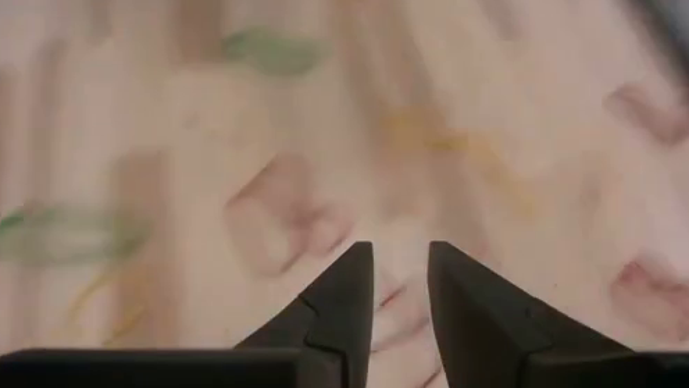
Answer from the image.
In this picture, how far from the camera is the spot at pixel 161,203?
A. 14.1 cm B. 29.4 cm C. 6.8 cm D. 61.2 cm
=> B
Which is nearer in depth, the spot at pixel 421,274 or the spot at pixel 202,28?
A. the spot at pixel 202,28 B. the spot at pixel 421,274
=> B
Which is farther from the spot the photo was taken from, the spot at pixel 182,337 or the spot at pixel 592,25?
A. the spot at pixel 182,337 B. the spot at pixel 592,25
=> B
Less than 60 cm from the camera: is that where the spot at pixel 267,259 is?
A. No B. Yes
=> B
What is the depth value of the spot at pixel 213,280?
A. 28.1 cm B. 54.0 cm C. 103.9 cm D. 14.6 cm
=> A
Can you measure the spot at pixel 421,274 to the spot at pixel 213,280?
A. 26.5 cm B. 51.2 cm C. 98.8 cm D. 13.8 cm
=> D
